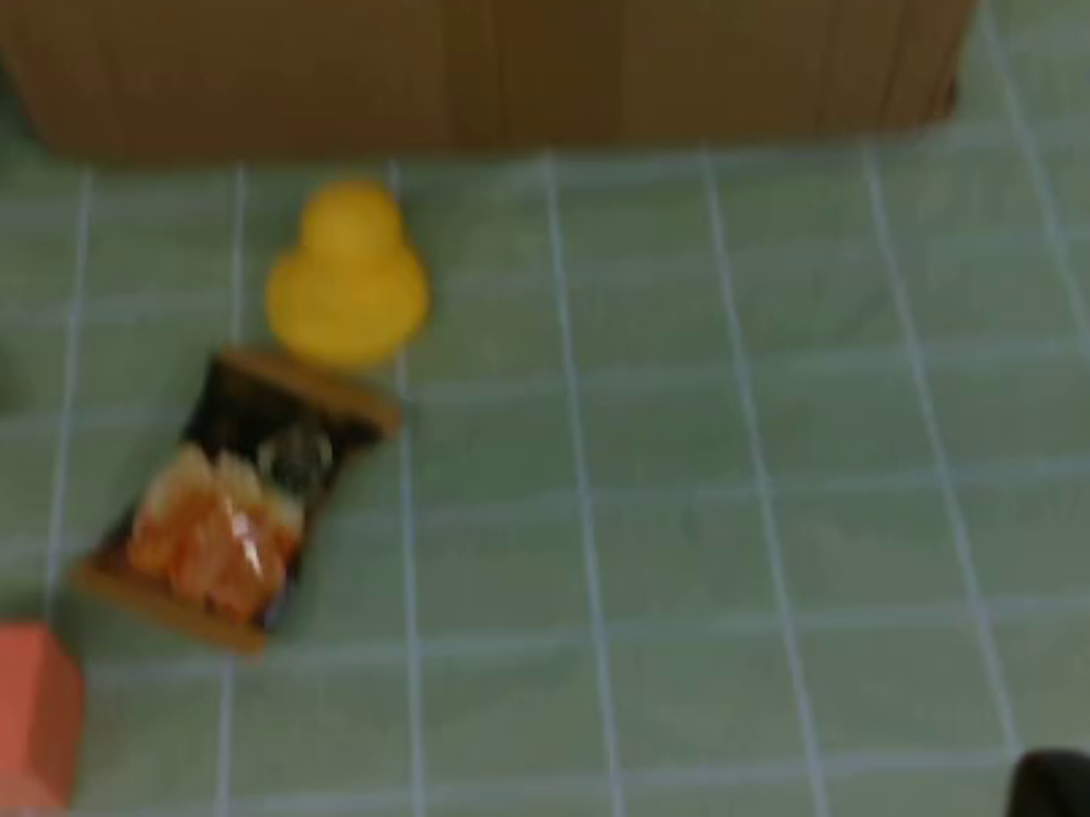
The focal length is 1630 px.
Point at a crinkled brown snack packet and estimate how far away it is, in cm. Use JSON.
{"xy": [201, 556], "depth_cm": 42.0}
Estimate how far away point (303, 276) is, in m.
0.457
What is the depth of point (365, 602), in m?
0.428
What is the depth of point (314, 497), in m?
0.429
